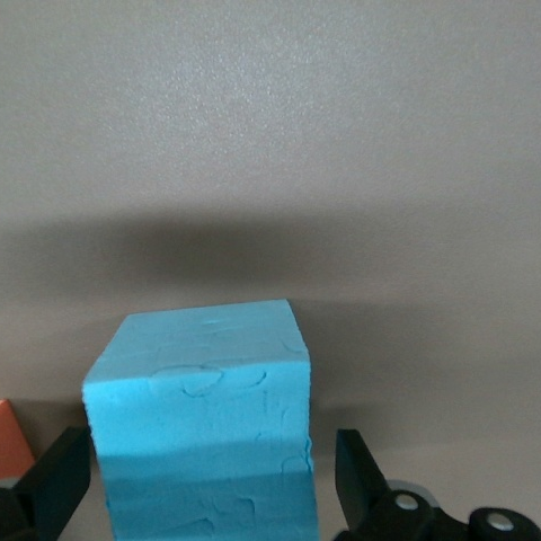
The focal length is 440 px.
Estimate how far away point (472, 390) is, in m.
0.178
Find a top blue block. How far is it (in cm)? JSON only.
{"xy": [249, 333], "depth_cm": 13.3}
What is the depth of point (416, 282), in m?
0.167
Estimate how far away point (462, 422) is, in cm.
18.1
